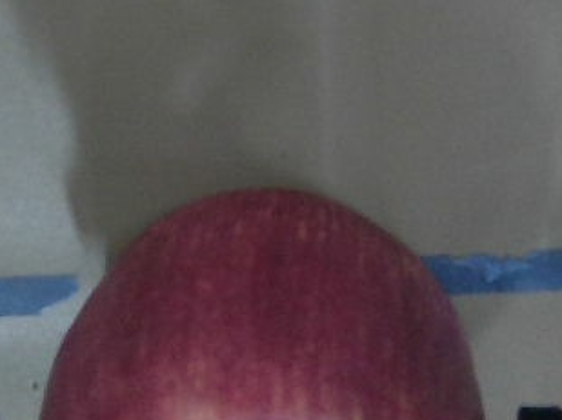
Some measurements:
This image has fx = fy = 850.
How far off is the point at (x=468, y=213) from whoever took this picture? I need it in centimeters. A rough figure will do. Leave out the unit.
16

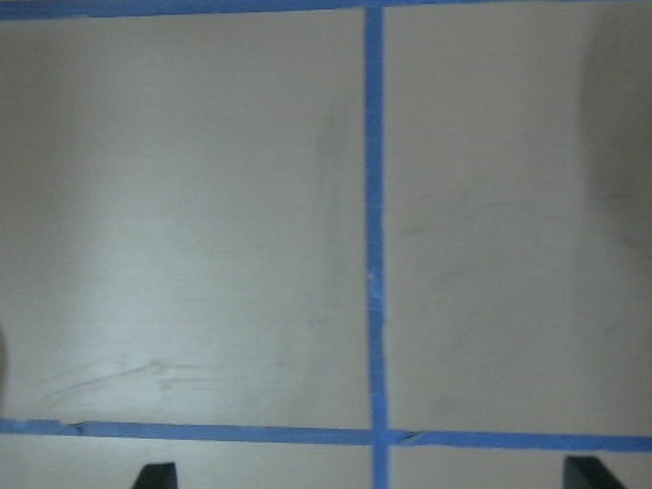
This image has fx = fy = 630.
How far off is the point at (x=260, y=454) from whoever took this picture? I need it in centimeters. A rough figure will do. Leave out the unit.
37

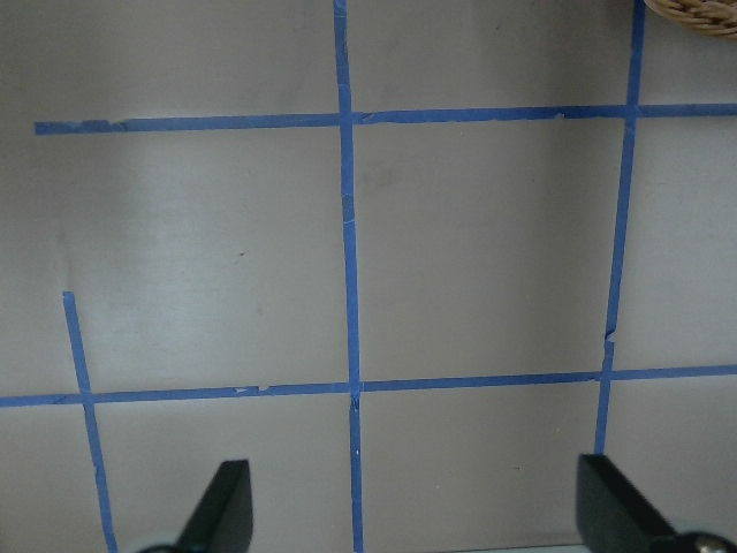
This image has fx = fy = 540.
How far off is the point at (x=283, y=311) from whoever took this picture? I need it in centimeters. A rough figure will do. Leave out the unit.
48

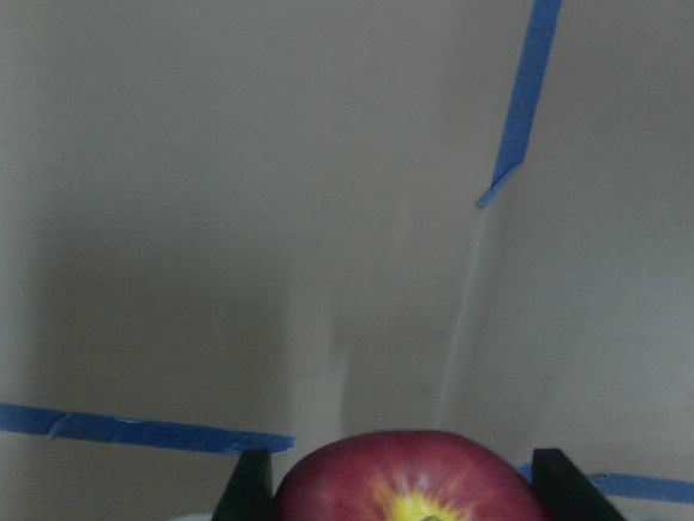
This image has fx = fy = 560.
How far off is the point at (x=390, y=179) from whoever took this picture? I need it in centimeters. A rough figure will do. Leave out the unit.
19

